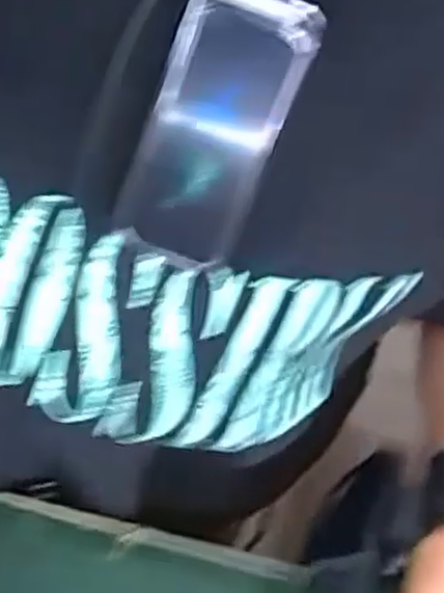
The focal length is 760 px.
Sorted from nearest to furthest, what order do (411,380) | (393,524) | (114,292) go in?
(114,292)
(393,524)
(411,380)

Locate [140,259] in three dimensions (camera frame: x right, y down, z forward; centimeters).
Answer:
(-2.1, -1.0, 19.1)

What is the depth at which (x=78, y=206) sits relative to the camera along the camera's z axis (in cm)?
18.4

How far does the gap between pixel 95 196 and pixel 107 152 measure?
13 millimetres

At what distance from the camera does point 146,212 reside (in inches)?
6.90

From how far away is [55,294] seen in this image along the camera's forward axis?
0.20 metres

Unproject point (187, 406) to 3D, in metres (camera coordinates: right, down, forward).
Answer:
(-0.010, 0.029, 0.212)

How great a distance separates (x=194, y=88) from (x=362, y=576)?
0.22m

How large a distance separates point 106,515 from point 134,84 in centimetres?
21.9

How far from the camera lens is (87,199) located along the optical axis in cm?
18.2

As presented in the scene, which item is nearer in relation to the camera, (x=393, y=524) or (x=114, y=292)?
(x=114, y=292)

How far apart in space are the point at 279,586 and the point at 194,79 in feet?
0.78

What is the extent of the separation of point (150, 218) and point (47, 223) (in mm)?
30

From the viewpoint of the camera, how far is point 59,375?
8.12 inches

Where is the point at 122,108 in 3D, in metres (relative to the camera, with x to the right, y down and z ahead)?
(-0.023, -0.043, 0.167)

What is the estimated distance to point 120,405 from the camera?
8.25 inches

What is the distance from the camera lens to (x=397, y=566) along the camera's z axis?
30.1 centimetres

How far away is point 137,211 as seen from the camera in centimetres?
17.5

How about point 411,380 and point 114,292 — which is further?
point 411,380

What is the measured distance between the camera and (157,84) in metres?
0.16

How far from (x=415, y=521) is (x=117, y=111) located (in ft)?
0.68

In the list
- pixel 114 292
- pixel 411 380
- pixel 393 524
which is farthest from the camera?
pixel 411 380
